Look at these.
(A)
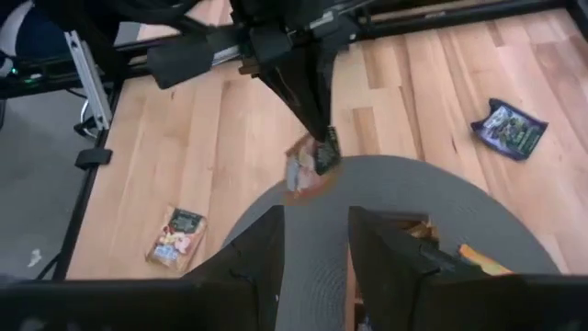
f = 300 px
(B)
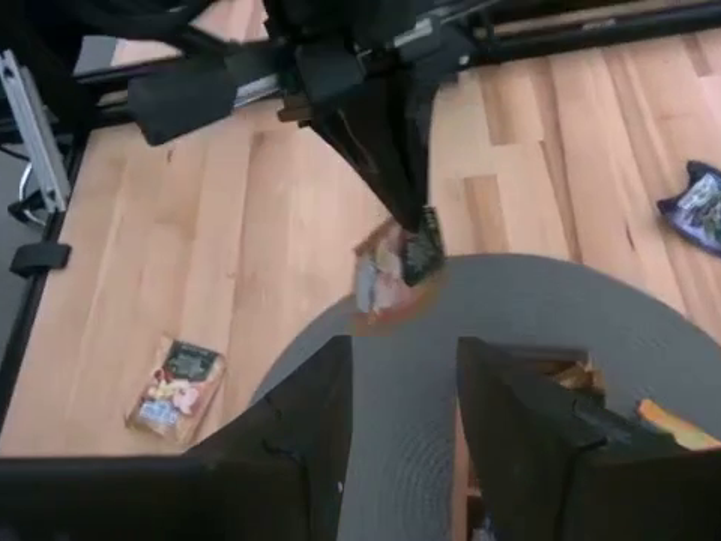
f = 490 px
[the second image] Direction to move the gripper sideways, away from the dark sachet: left.
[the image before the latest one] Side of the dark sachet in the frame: right.
